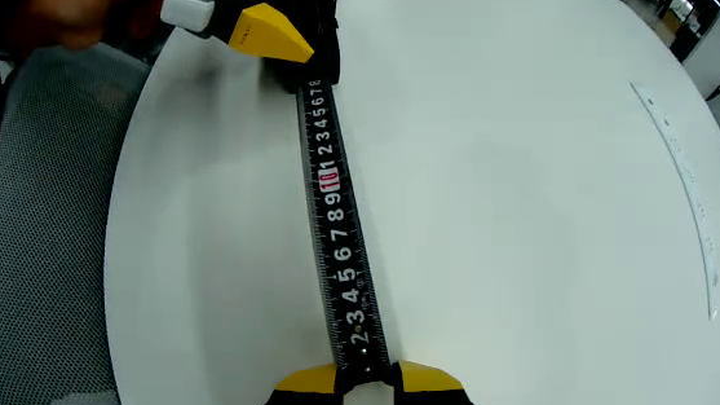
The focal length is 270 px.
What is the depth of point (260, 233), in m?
0.14
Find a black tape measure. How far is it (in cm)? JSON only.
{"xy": [350, 308], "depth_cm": 11.3}
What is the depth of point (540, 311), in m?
0.13
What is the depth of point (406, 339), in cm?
12.8
